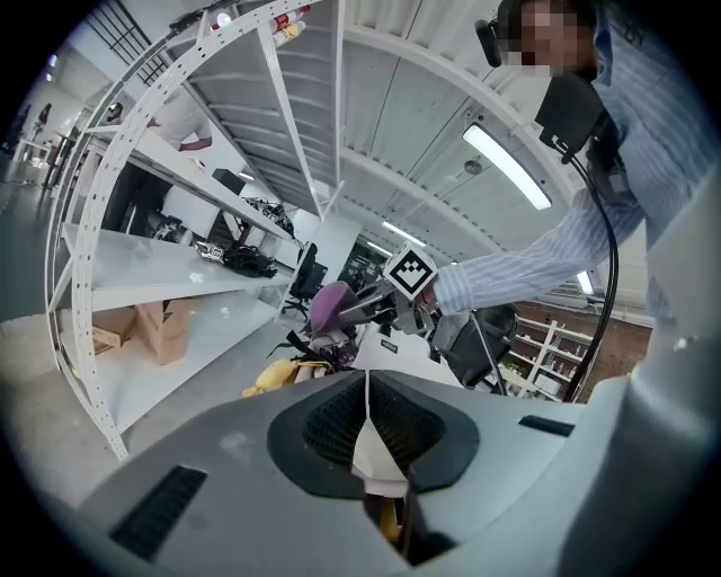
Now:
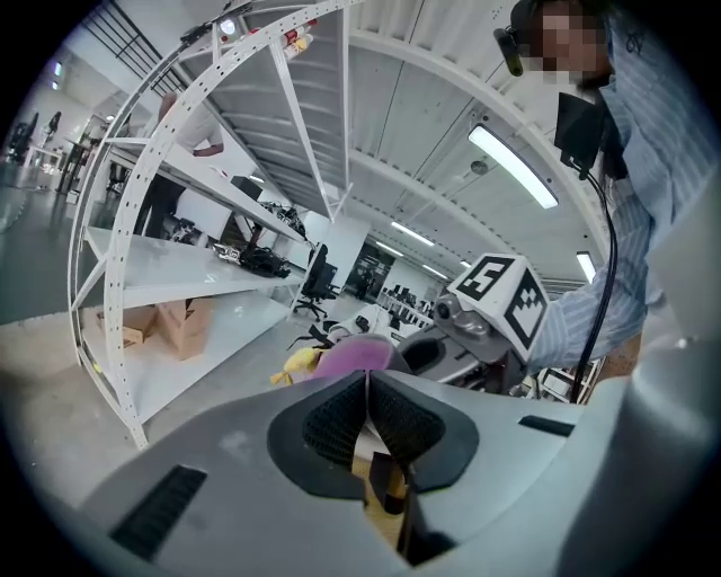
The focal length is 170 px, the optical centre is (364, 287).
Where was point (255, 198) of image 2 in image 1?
[237, 193]
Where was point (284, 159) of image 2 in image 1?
[272, 153]
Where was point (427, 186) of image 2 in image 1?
[419, 186]
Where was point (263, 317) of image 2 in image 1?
[249, 318]
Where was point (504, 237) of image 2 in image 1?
[495, 238]
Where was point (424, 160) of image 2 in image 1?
[417, 159]
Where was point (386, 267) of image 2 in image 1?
[378, 268]
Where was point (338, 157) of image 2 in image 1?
[329, 153]
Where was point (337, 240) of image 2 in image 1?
[327, 240]
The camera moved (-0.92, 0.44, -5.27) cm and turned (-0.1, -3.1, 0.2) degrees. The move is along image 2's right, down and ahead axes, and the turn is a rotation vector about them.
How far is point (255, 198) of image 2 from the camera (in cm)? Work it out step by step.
Match in image 1: (237, 193)
Lens distortion: too large to triangulate
Depth ~ 62.8 cm
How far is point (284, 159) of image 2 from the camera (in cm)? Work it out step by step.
Match in image 1: (272, 153)
Lens distortion: too large to triangulate
Depth ~ 93.5 cm
